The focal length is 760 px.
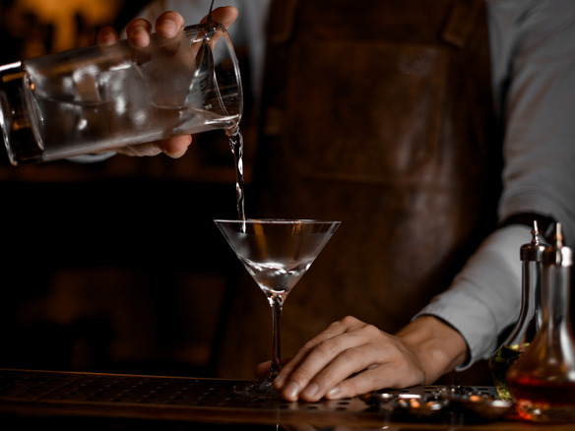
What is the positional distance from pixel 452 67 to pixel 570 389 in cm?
104

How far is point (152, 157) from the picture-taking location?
233 centimetres

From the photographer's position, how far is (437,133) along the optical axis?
164 centimetres

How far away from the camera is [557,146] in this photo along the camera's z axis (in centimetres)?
155

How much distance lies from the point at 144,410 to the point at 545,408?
41 centimetres

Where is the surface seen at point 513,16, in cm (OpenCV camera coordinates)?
(49, -44, 166)

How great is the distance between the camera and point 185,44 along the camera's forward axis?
3.30ft

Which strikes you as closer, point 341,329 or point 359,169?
point 341,329

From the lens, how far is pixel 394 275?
163 centimetres

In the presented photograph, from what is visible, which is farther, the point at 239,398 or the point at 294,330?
the point at 294,330

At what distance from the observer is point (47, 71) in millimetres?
957

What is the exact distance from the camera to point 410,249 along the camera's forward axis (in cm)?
164

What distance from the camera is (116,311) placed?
2707mm

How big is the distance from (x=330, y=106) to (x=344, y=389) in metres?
0.91

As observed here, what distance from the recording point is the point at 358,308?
1.65 metres

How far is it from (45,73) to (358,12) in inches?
34.9

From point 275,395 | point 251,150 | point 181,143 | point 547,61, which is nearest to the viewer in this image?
point 275,395

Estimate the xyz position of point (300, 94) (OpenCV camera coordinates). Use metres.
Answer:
(0.03, -0.27, 1.70)

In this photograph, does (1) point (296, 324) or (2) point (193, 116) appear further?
(1) point (296, 324)

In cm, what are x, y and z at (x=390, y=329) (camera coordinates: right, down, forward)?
(22, 25, 164)

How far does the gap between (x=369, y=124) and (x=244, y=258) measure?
2.39 feet

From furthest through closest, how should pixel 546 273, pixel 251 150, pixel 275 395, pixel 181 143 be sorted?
pixel 251 150 > pixel 181 143 > pixel 275 395 > pixel 546 273

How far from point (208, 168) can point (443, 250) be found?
961 mm
